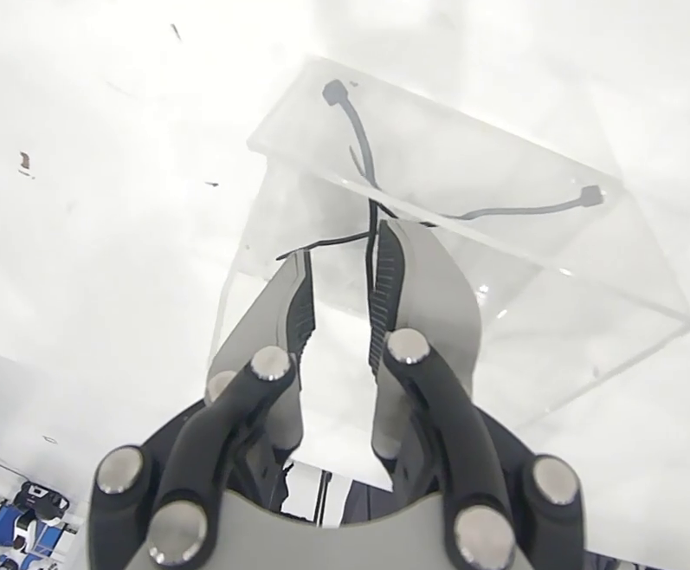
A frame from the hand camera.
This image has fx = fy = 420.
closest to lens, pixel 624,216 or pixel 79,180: pixel 624,216
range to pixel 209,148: 4.8 in
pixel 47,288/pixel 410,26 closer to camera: pixel 410,26
